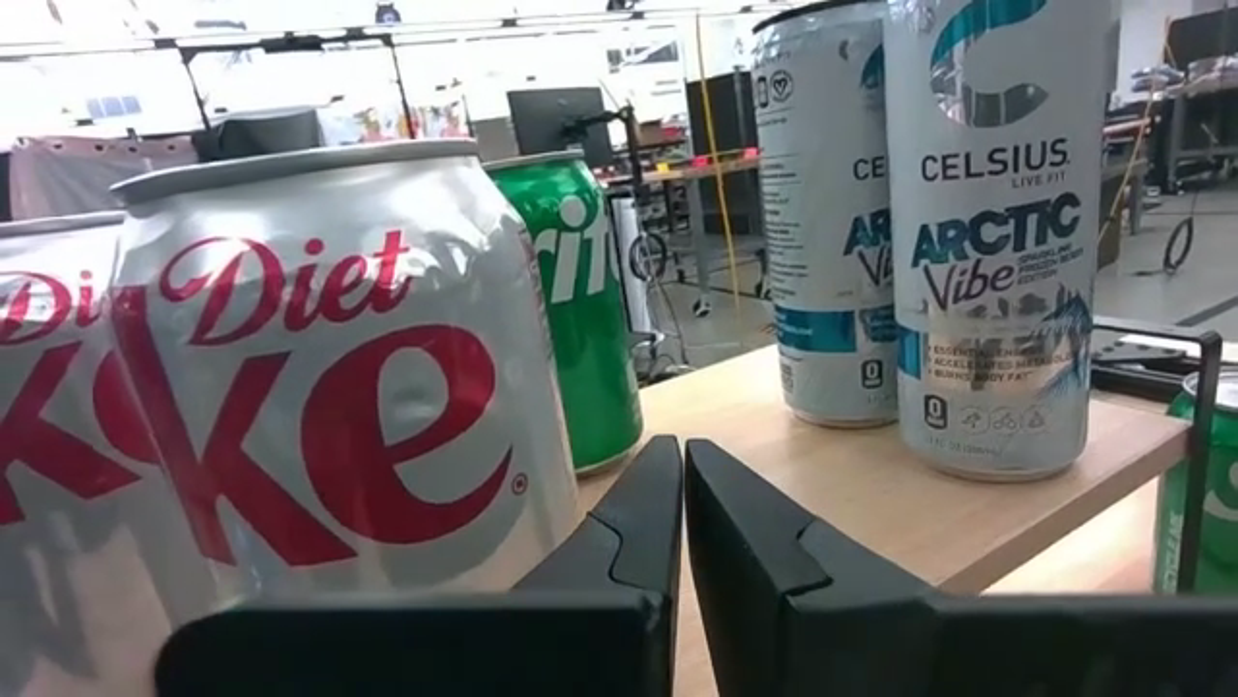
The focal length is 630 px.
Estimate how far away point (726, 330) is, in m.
3.631
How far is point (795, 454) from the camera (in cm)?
24.1
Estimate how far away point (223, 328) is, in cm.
8.5
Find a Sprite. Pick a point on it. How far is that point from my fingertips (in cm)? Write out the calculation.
Where the fingertips would meet: pixel (682, 463), depth ≈ 11.0 cm
Sprite: pixel (548, 184), depth ≈ 21.4 cm
Ahead = object depth − fingertip depth = 21.4 − 11.0 = 10.4 cm
Right of the fingertips ≈ -3.6 cm
Down from the fingertips ≈ -7.7 cm
Straight-line distance = √(ahead² + right² + down²) = √(10.4² + (-3.6)² + (-7.7)²) = 13.4 cm
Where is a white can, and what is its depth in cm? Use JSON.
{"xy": [995, 76], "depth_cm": 16.6}
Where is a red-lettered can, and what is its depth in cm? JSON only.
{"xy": [105, 577], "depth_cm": 12.3}
